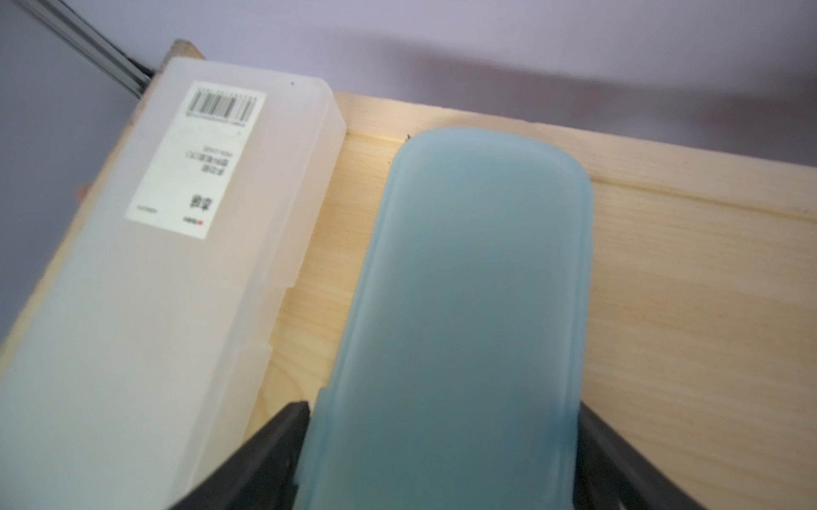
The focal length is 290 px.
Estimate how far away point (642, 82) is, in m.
0.252
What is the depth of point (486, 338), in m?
0.093
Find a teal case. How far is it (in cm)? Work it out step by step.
Position in the image: (447, 413)
Edges: (348, 316), (584, 334)
Apparent size = √((584 - 348)² + (334 - 316)²) = 237 px
Physical size ≈ 7.8 cm
Depth = focal length × physical size / apparent size = 290 × 7.8 / 237 = 9.5 cm
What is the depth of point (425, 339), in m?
0.095
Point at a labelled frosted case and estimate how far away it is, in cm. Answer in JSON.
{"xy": [132, 379], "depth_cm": 9.1}
